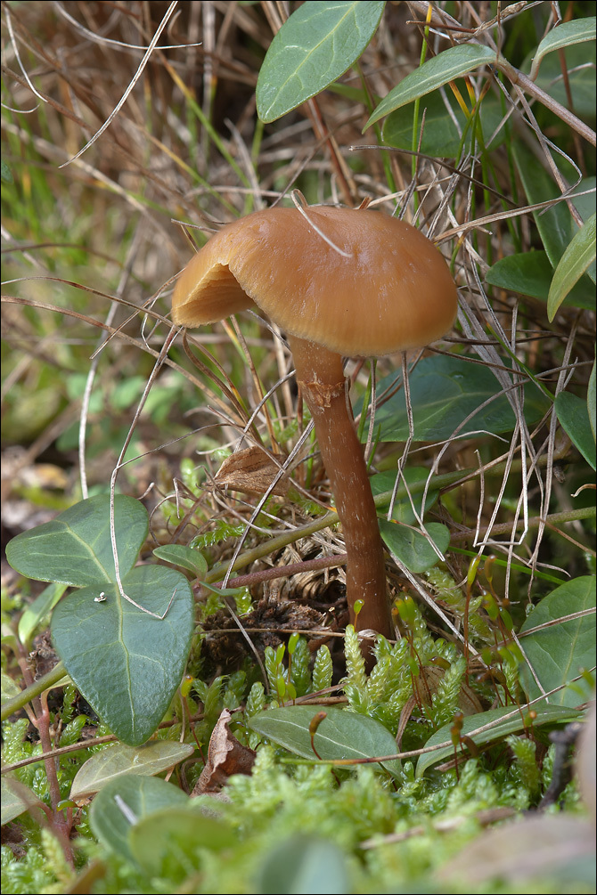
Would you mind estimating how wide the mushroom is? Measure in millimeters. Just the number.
41
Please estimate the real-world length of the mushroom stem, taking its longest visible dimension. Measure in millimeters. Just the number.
53
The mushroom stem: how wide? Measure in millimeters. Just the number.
7
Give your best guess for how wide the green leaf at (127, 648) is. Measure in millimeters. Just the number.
21
